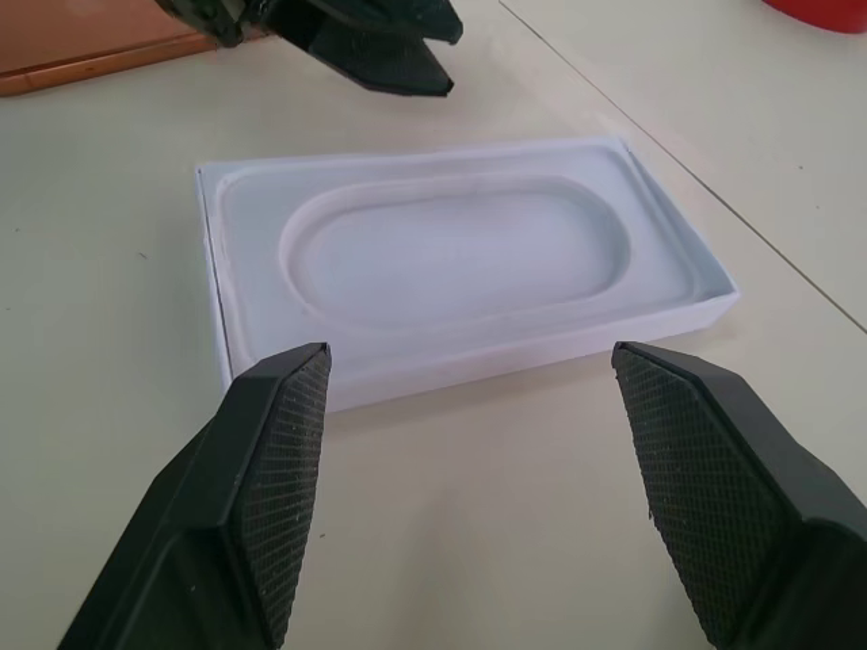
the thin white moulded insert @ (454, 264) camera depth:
20cm
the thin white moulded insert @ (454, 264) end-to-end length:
18cm
